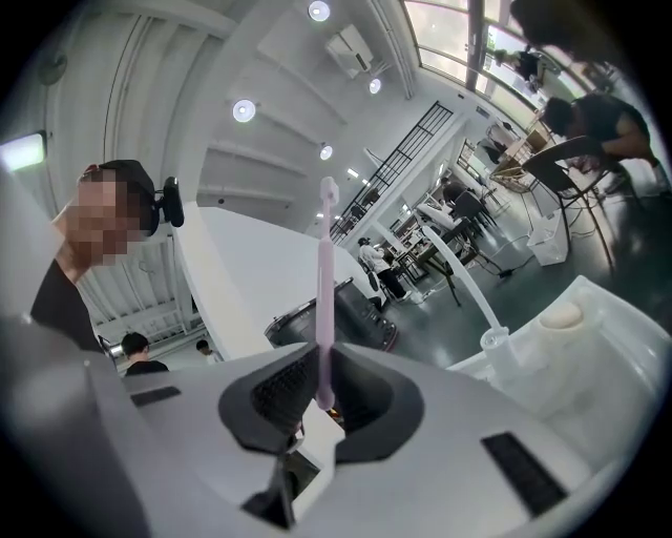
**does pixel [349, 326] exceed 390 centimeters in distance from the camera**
Nope

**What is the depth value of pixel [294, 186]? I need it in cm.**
632.4 centimeters

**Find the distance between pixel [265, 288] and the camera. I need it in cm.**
215.2 centimeters

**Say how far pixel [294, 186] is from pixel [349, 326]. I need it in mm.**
6407 millimeters

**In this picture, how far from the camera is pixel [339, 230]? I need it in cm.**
680.9 centimeters

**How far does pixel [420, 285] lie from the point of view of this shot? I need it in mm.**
3034 millimeters

